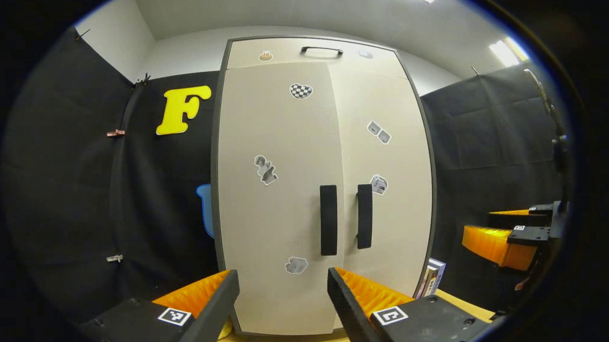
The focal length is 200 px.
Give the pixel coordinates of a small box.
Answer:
[435, 275]

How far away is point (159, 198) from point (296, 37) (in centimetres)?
95.0

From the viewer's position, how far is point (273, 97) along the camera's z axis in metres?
0.391

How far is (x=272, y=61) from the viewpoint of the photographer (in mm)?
421

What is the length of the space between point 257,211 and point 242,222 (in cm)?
4.0

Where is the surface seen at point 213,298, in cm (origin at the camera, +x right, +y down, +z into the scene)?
(-5.4, 9.0, 8.4)

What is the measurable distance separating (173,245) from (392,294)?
38.59 inches

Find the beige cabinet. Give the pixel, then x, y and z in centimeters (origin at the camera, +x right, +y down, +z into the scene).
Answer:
(275,143), at (-5.8, -6.2, 37.5)

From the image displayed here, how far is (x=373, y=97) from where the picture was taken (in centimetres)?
41.8

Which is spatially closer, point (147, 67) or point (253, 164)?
point (253, 164)

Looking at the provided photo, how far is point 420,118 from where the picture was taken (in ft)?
1.371

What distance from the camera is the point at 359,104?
1.346ft

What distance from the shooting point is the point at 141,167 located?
693mm

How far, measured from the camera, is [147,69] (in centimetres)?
75.3

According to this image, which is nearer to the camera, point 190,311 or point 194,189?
point 190,311

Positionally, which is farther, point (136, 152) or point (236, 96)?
point (136, 152)

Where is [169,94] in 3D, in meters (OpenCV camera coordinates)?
(-0.728, -0.505, 0.792)

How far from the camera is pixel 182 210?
2.479 ft

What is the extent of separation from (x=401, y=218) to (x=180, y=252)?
94.5 cm
